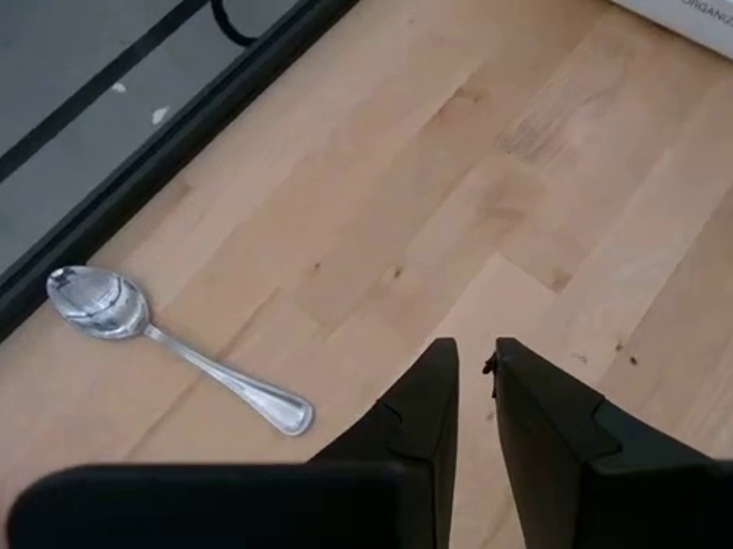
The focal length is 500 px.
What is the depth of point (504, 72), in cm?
35.5
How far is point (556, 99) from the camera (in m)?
0.346
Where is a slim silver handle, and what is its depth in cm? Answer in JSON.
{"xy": [281, 406], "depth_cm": 28.6}
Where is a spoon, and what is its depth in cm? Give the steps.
Position in the image: (98, 299)
Endpoints: (50, 277), (311, 409)
Apparent size = sqrt((311 - 50)^2 + (409 - 277)^2) = 292 px
Real size ≈ 17.5 cm
Depth = focal length * real size / apparent size = 500 * 17.5 / 292 = 30.0 cm
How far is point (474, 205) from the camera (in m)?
0.322
